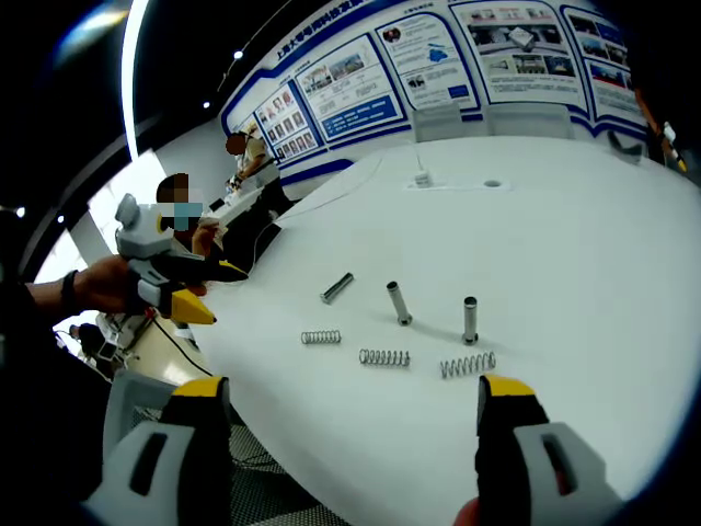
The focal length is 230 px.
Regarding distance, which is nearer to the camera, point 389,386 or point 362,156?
point 389,386

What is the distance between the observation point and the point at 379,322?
269 millimetres

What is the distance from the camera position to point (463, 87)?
1332 millimetres

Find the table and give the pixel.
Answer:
(571, 219)

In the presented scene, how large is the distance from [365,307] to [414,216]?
0.228m

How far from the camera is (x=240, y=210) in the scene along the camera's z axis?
1.863 meters

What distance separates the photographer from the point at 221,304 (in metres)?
0.473

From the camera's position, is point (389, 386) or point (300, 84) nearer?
point (389, 386)

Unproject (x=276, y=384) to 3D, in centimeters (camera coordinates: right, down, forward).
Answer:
(-9.7, 13.9, 25.0)

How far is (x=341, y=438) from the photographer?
0.173 m

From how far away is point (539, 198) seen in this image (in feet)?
1.047

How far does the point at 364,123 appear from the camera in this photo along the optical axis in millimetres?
2170

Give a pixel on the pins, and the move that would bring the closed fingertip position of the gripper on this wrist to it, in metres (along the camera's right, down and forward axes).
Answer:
(399,301), offset (0.041, -0.031, 0.106)

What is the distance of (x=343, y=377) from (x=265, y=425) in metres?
0.111

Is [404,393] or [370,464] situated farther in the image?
[404,393]

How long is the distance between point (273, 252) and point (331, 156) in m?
2.654

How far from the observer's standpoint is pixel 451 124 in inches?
59.37

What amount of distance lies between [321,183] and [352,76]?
5.626 ft

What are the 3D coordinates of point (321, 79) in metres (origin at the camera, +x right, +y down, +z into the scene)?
(-0.385, -2.214, 1.956)
